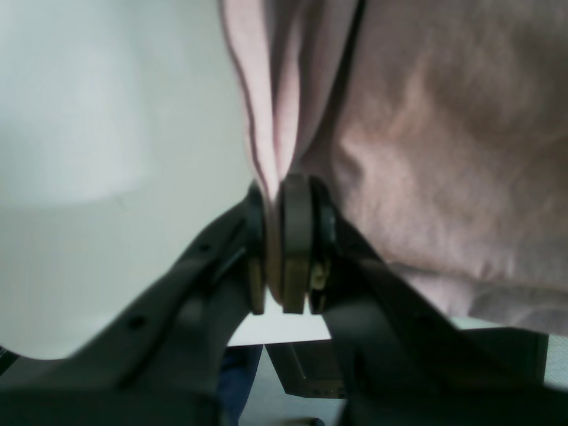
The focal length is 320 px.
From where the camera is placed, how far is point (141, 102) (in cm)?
13.2

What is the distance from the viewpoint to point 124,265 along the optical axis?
0.597ft

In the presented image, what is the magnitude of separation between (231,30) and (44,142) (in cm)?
11.0

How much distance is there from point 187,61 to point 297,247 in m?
0.083

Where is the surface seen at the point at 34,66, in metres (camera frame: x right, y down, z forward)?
(-0.105, -0.062, 0.135)

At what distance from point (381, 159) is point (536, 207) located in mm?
67

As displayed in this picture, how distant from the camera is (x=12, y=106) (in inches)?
5.77

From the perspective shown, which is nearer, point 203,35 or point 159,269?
point 203,35

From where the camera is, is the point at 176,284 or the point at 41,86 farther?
the point at 41,86

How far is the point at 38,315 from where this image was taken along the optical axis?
0.219 metres

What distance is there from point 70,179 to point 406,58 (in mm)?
161

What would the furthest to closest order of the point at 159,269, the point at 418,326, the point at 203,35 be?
1. the point at 159,269
2. the point at 203,35
3. the point at 418,326

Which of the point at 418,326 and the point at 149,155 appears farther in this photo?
the point at 149,155

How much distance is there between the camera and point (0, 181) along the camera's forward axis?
0.559 ft

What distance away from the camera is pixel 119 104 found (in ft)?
0.443

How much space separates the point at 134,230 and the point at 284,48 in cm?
11.7

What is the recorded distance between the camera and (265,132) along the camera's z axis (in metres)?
0.112

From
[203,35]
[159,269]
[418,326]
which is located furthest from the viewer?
[159,269]

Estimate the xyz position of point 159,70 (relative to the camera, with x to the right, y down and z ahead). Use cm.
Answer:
(-4.8, -5.5, 12.4)

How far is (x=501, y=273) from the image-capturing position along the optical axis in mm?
136

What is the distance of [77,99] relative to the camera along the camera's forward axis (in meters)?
0.138

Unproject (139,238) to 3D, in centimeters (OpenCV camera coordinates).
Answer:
(-7.7, 1.3, 17.0)

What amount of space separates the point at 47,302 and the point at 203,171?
159 millimetres
